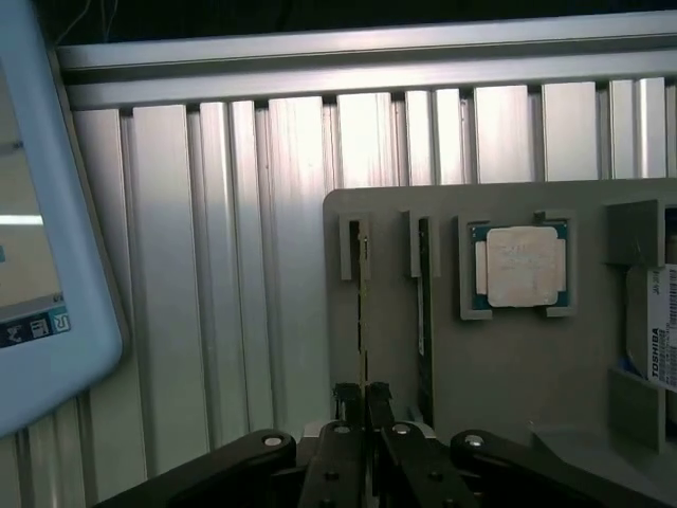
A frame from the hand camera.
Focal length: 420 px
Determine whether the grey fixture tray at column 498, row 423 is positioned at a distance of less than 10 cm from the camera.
no
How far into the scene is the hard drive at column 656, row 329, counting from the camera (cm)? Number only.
20.8
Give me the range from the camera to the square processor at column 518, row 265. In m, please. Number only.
0.223
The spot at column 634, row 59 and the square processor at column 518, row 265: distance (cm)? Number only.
14.3
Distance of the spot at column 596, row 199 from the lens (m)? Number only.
0.236
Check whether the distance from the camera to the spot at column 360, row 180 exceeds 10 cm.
yes
